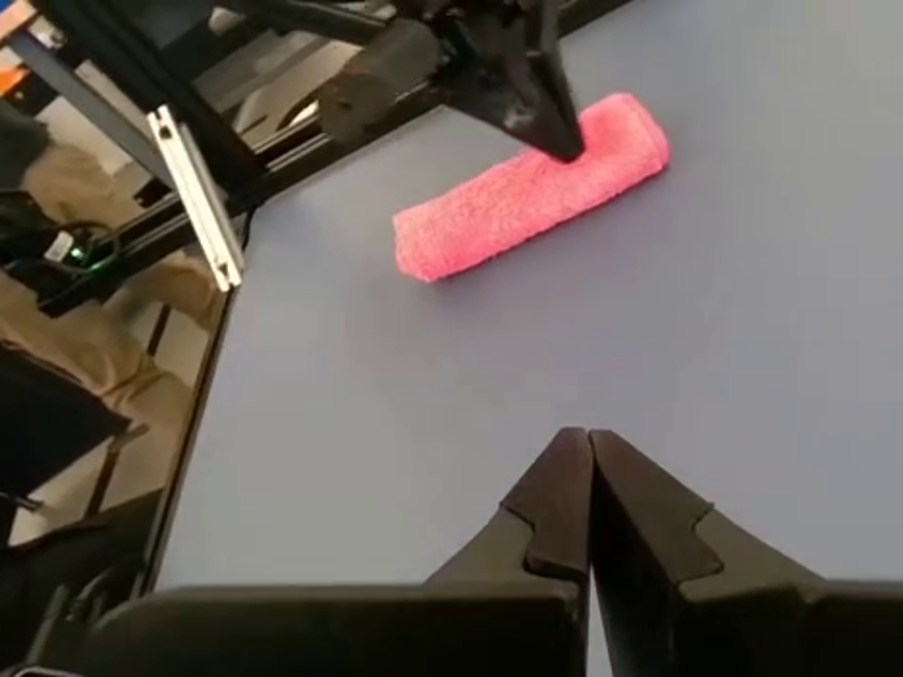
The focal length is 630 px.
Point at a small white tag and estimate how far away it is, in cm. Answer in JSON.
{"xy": [62, 243], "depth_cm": 60.3}
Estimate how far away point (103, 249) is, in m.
0.59
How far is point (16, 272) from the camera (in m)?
0.59
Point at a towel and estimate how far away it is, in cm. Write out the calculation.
Position in the image: (533, 191)
Edge pixels: (398, 266), (655, 122)
Apparent size = √((655 − 398)² + (266 − 122)²) = 295 px
True size ≈ 16.3 cm
Distance = focal length × true size ÷ apparent size = 630 × 16.3 ÷ 295 = 34.8 cm
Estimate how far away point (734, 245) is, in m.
0.30
